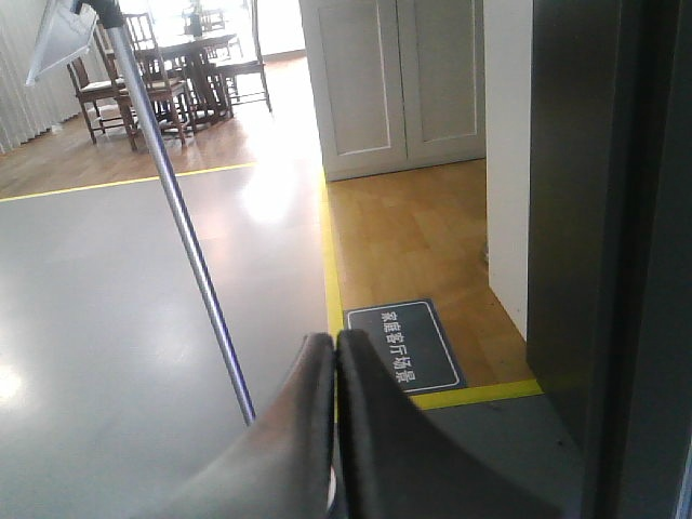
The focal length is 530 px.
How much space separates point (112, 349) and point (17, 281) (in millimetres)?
954

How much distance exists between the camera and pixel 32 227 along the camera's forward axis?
10.229ft

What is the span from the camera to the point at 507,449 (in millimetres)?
1224

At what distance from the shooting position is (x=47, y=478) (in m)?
1.365

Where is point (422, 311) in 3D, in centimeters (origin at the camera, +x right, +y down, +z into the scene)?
(29.3, 25.3, 174.3)

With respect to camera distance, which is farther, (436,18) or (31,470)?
(436,18)

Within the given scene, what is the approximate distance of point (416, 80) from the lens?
2.770 meters

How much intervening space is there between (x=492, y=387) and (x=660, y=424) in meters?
1.120

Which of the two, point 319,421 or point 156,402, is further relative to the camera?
point 156,402

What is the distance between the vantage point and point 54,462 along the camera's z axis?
141.3cm

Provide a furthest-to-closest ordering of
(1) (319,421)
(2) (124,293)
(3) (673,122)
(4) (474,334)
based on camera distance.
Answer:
(2) (124,293)
(4) (474,334)
(3) (673,122)
(1) (319,421)

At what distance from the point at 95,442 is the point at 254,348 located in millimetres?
512

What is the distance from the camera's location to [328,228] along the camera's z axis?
8.008ft

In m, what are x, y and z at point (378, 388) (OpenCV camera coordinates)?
(0.008, 0.026, 0.090)

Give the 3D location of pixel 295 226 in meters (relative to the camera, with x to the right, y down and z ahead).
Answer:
(-0.173, -0.037, 2.526)

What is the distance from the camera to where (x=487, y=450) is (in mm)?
1230

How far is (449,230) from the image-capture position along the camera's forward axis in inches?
87.55

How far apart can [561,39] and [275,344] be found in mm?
1199

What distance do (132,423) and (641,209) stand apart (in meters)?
1.502

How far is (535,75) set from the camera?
3.628 feet

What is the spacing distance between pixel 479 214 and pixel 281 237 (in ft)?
2.895

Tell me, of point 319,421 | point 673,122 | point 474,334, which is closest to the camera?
point 319,421
